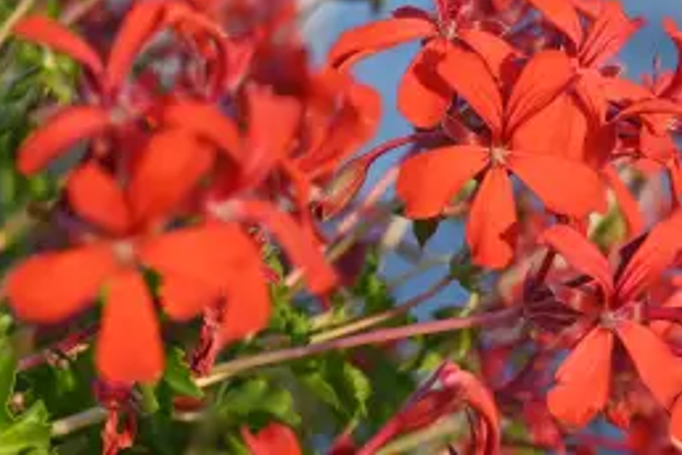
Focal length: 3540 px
[request] Who's farther from the camera here, the spot at 363,141 or the flower petal at pixel 130,331?
[reply] spot at 363,141
[request] Camera distance of the red petal at pixel 199,265 (cm)?
[reply] 55
[request] Is the gap between the camera and the flower stem at pixel 300,355 smaller than 45 cm? True or false?
[reply] False.
[request] How far back from the lens is the spot at 582,165 (cm)?
[reply] 64
[request] If you measured straight from the flower stem at pixel 300,355 to the flower petal at pixel 130,331 with a ruler, what would you get (cm)?
[reply] 13
